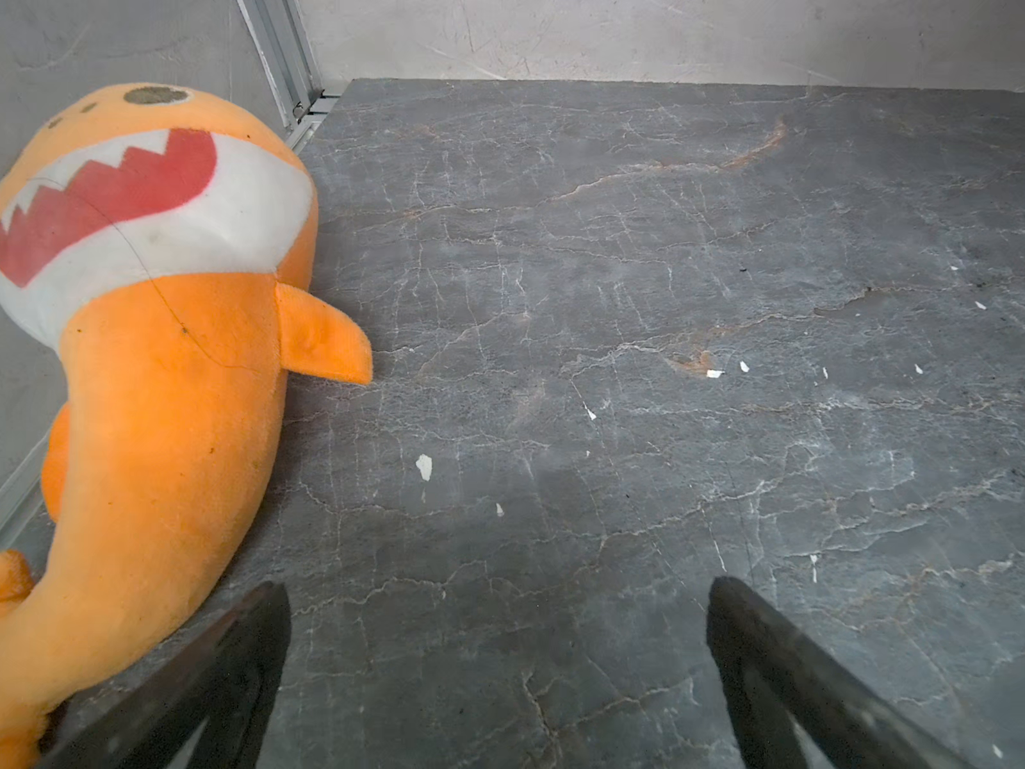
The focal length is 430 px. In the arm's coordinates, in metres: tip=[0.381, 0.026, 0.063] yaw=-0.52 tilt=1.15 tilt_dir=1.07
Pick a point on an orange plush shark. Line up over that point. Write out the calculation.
Orange plush shark: pixel (168, 399)
Going straight down, the gripper lands at: (504, 650)
Error right in the image ≈ -0.101 m
Error up in the image ≈ 0.055 m
Image right, in the arm's axes = (cos(yaw), sin(yaw)) = (cos(-0.52), sin(-0.52)) = (0.868, -0.497)
Image up, in the arm's axes = (-sin(yaw), cos(yaw)) = (0.497, 0.868)
Move = error right · image right + error up · image up = -0.101 · (0.868, -0.497) + 0.055 · (0.497, 0.868) = (-0.060, 0.098) m
Target = tip + move = (0.381, 0.026) + (-0.060, 0.098) = (0.321, 0.124) m
Length of the move = √((-0.060)² + 0.098²) = 0.115 m
Lined up before the move (within 0.02 m)? 0.115 ≥ 0.02, so no
